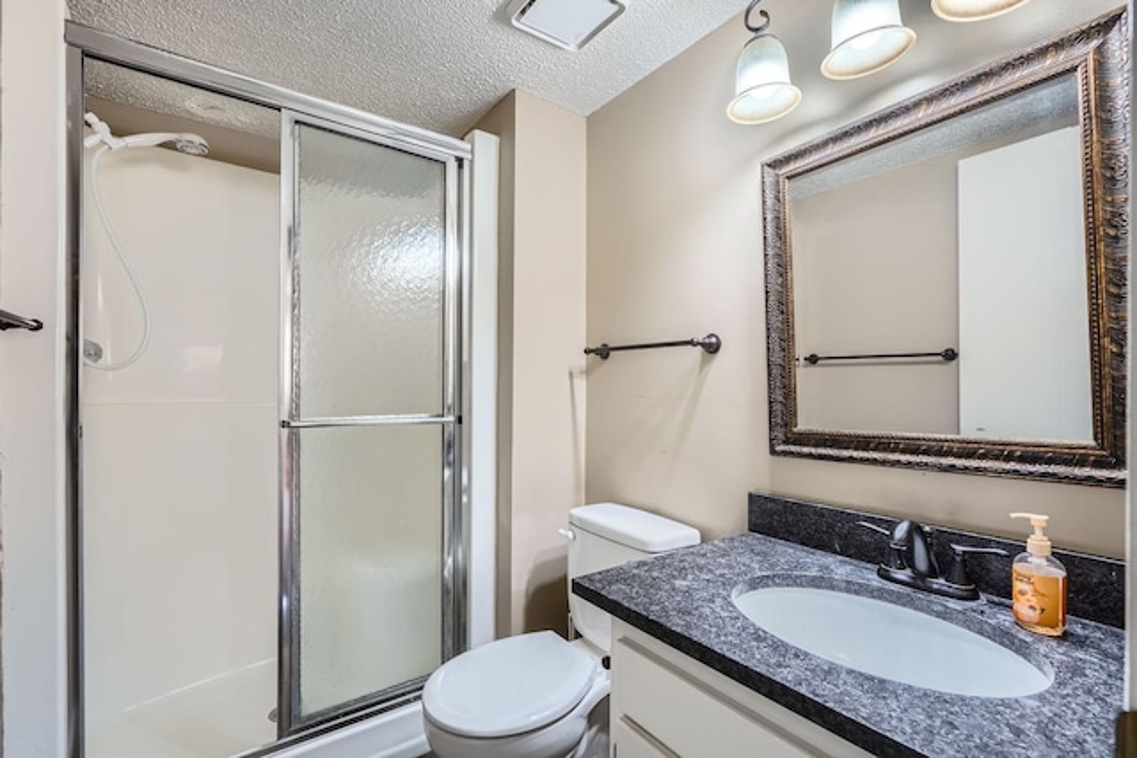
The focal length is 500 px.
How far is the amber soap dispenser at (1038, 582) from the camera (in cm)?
77.2
